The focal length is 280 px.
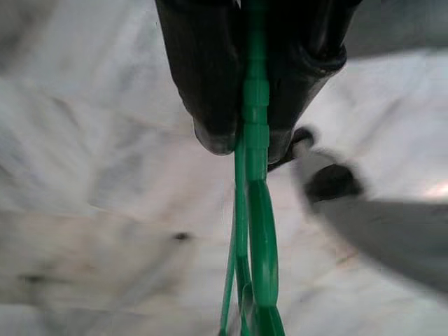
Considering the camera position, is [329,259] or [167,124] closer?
[167,124]

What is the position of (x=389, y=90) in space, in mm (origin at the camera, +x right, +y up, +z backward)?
(441, 220, -728)

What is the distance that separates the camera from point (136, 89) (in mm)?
652

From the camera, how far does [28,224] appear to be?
0.775 metres

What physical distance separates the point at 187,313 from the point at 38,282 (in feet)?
1.497

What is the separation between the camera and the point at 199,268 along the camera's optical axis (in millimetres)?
862

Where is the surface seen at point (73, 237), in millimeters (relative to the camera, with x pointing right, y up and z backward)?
(-427, -183, -792)

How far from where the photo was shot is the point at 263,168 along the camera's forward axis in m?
0.067

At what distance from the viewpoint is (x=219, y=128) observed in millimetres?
74

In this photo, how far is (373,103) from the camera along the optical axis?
28.85 inches

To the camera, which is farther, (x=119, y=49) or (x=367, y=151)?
(x=367, y=151)

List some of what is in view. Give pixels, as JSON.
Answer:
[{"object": "green hanger", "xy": [257, 223]}]

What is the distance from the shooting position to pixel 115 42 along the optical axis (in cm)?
61.5

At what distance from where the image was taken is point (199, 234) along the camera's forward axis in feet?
2.713

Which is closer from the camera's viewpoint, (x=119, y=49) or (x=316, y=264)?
(x=119, y=49)

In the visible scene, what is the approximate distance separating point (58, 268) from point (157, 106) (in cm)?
56.5

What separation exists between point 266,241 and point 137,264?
85.4 cm

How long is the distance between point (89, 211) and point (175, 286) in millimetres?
346
